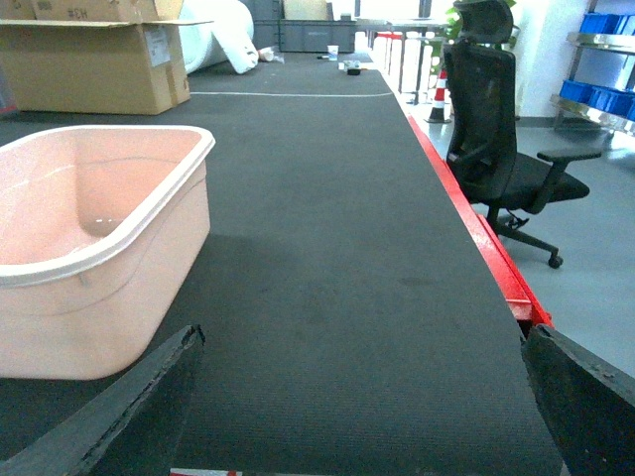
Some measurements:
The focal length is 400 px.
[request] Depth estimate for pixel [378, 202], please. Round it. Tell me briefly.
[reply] Pixel [378, 202] lies at roughly 69cm from the camera.
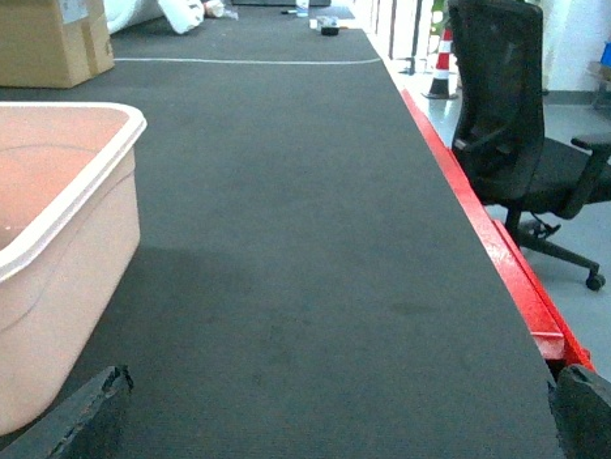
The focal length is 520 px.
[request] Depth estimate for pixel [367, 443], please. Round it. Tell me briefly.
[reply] Pixel [367, 443] lies at roughly 35cm from the camera.
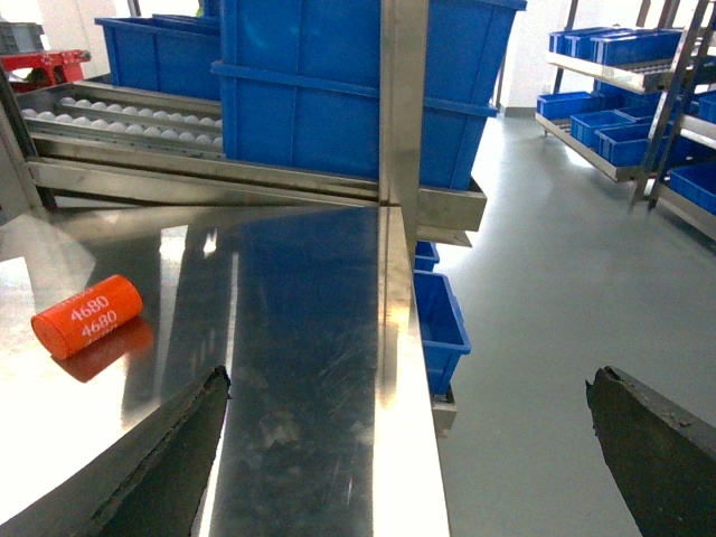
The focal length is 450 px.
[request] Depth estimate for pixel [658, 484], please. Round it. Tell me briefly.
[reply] Pixel [658, 484] lies at roughly 8cm from the camera.
